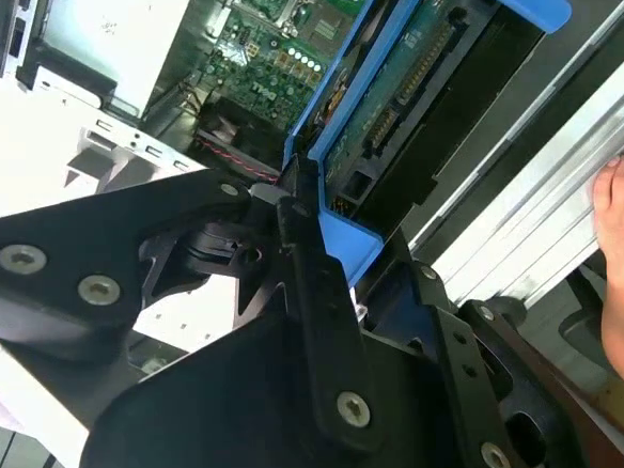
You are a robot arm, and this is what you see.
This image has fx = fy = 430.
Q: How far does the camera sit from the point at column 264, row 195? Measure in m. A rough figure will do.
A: I'd say 0.12m.
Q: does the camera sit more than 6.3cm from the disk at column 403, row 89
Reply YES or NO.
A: YES.
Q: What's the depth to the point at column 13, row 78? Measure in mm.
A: About 288mm.
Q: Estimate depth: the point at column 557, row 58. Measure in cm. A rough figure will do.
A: Its depth is about 30cm.
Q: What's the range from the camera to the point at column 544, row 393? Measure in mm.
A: The depth is 95mm.
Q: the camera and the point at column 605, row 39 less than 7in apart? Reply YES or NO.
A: NO.
